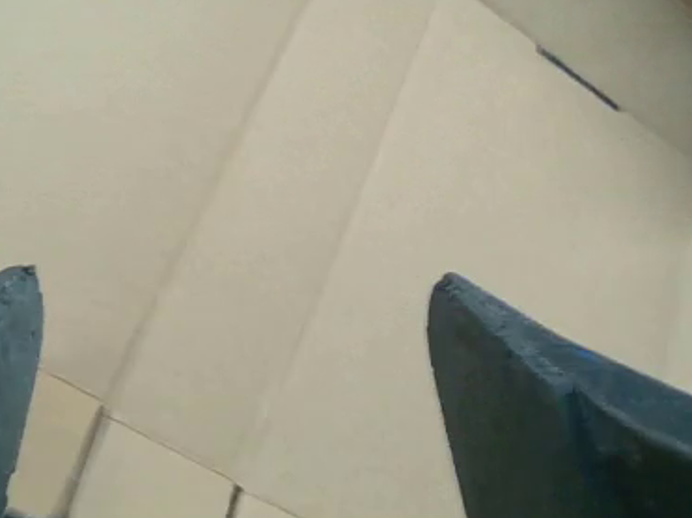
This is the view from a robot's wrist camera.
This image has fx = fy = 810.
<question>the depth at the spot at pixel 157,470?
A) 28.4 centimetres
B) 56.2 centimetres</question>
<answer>A</answer>
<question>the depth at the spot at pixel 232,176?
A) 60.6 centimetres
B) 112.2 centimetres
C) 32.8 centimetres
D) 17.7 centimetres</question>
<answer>C</answer>
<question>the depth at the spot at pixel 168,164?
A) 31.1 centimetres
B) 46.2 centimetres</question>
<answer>A</answer>
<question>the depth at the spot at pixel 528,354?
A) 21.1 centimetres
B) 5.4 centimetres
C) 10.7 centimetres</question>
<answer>C</answer>
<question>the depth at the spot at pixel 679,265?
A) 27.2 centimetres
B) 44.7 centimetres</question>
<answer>B</answer>
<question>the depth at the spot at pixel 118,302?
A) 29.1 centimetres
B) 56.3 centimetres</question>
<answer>A</answer>
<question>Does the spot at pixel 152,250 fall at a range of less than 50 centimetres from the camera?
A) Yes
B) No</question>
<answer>A</answer>
